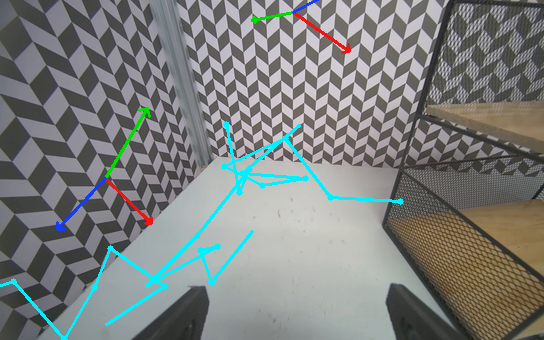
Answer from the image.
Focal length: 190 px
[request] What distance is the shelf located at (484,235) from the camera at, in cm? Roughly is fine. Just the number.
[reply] 16
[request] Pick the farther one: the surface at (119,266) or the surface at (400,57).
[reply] surface at (400,57)
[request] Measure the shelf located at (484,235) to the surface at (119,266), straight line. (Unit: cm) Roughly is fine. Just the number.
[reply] 39
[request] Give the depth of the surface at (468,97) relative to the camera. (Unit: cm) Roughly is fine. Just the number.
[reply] 37
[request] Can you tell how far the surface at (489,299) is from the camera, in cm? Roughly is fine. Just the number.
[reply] 17
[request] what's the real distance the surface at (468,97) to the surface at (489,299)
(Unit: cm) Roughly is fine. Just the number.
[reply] 37
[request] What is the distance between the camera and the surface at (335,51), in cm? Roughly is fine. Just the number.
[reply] 37
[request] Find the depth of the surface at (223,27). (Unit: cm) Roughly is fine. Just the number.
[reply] 38
